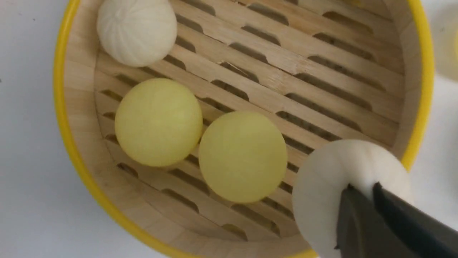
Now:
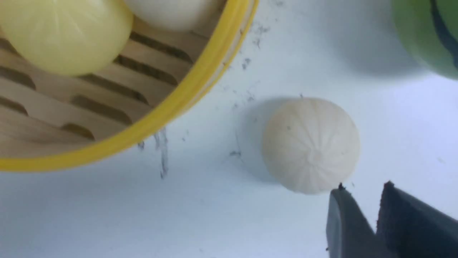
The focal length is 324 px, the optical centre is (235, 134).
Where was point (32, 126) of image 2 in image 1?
[201, 221]
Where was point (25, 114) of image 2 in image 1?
[197, 211]
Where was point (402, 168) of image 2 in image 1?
out of view
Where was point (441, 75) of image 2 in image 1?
out of view
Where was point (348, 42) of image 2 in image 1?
out of view
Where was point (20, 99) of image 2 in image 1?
[196, 200]
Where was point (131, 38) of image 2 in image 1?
[288, 167]
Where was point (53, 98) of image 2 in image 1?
[221, 203]
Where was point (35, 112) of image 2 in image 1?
[205, 211]
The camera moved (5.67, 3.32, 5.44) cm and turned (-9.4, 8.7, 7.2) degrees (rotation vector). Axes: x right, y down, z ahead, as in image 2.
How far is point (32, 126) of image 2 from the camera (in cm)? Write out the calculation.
In image 1: (201, 221)
Lens distortion: small
With the camera's turn undone = (201, 221) rotated by (9.4, -8.7, -7.2) degrees = (160, 174)
Disparity in x = 160 - 32 = 128 px
Pixels from centre = 160 - 235 = -75 px
Depth = (focal length · move right - pixels from centre · move ahead) / disparity = (324 · 5.67 - (-75) · 5.44) / 128 = (1837.08 - (-408)) / 128 = 2245.08 / 128 = 17.5 cm
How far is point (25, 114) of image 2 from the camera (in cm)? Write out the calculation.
In image 1: (197, 211)
Lens distortion: small
With the camera's turn undone = (197, 211) rotated by (9.4, -8.7, -7.2) degrees = (154, 165)
Disparity in x = 154 - 25 = 129 px
Pixels from centre = 154 - 235 = -81 px
Depth = (focal length · move right - pixels from centre · move ahead) / disparity = (324 · 5.67 - (-81) · 5.44) / 129 = (1837.08 - (-440.64)) / 129 = 2277.72 / 129 = 17.7 cm
